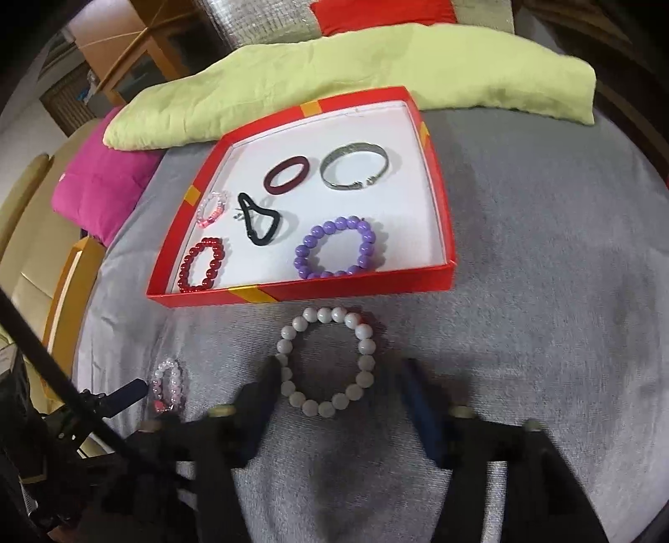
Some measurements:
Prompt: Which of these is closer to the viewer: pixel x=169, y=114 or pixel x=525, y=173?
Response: pixel x=525, y=173

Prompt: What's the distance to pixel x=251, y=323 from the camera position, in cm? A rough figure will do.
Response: 18 cm

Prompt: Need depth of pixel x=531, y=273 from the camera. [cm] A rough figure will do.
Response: 14 cm

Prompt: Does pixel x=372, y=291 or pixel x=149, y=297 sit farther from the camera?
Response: pixel x=149, y=297

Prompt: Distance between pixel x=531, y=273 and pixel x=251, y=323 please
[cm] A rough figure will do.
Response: 20 cm

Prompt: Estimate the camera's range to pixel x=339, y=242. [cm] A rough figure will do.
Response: 18 cm

